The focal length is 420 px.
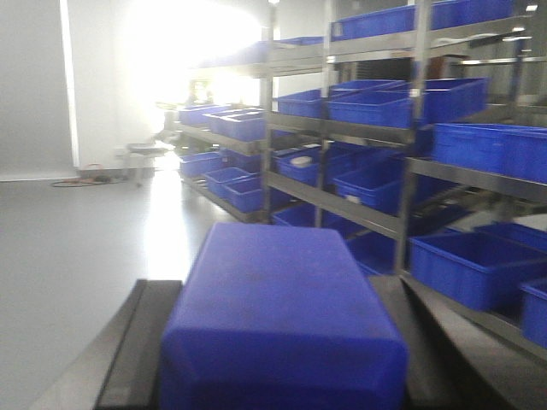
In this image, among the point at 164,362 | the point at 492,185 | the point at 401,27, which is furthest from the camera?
the point at 401,27

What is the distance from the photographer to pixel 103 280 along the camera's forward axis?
251.7 centimetres

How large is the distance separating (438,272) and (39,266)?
7.680ft

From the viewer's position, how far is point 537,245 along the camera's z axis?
5.958 feet

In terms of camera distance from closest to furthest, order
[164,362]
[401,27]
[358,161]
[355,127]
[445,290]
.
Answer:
[164,362]
[445,290]
[401,27]
[355,127]
[358,161]

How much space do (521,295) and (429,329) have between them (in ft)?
5.833

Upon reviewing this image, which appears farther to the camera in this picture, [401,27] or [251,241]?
[401,27]

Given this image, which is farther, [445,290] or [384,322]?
[445,290]

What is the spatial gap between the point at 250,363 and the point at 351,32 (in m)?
2.224

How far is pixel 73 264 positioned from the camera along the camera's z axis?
2.722 metres

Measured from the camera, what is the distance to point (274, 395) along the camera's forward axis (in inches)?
2.80

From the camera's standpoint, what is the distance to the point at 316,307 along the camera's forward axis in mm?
82

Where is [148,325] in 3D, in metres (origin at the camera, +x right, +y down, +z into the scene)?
(-0.026, 0.029, 0.090)

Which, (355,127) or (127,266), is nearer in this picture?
(355,127)

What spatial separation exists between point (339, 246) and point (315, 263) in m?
0.013

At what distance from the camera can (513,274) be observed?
5.154ft

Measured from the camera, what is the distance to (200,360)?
0.072 meters

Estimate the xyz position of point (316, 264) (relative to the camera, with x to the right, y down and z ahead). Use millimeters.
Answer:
(10, 18, 99)

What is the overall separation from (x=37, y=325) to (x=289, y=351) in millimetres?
2324

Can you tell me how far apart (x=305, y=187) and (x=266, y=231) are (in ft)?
8.129

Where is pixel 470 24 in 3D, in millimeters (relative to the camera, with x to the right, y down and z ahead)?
(897, -751, 1910)

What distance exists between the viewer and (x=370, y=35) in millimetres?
2015

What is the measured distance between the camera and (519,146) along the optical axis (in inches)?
56.26
